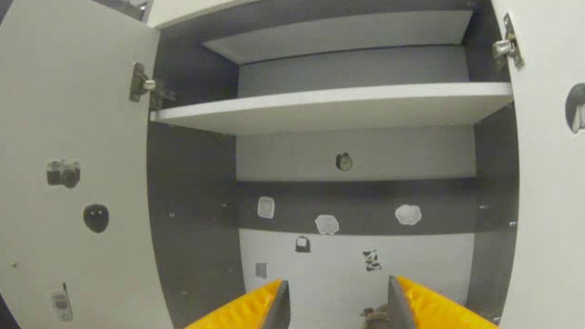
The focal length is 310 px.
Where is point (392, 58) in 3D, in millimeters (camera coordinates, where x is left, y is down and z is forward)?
(-186, -232, 520)

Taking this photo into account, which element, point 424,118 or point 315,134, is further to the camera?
point 315,134

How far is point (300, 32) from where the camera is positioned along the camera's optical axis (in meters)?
0.450

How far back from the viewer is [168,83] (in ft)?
1.420

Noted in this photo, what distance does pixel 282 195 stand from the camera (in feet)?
2.017

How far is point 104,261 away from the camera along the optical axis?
11.80 inches

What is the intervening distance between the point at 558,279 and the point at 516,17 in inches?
9.91

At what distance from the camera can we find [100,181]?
31.1cm

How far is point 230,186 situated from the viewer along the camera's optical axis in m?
0.627

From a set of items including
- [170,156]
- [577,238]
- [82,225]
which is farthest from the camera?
[170,156]

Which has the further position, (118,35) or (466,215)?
(466,215)

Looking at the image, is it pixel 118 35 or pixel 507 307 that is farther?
pixel 118 35

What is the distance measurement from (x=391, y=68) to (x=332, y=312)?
22.93 inches

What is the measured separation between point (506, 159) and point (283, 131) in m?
0.399

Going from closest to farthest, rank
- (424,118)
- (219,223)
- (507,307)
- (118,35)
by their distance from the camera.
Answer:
(507,307)
(118,35)
(424,118)
(219,223)

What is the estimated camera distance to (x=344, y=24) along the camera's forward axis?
16.29 inches

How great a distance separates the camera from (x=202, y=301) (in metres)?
0.487

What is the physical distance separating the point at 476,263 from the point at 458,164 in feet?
0.701

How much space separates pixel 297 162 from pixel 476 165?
0.349 meters

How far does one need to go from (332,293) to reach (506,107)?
1.680 feet

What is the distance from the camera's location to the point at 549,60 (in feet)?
0.465

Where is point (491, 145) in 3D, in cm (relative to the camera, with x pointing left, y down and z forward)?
(-28.5, -3.0, 36.5)

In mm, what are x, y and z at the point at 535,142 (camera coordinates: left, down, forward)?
(-198, -20, 189)
